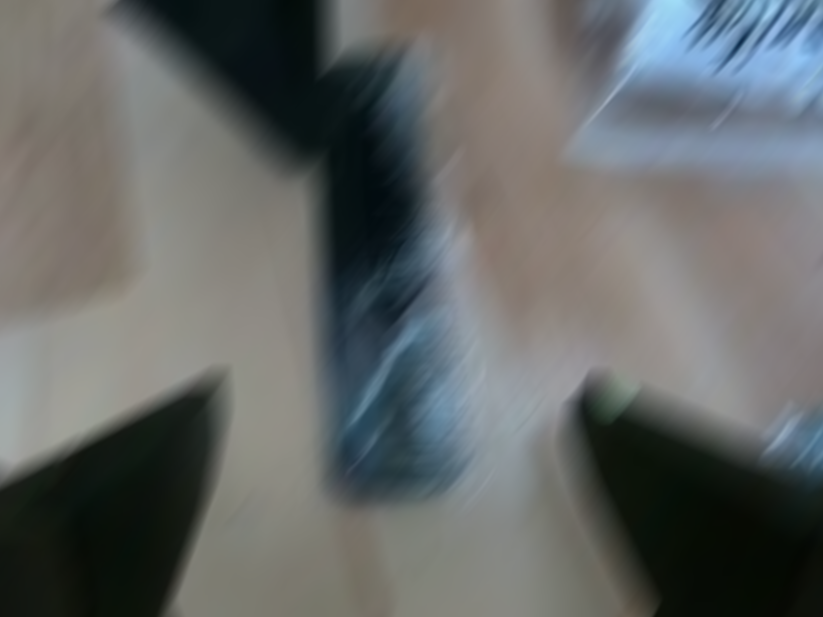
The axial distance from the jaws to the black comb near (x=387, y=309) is 0.035m.
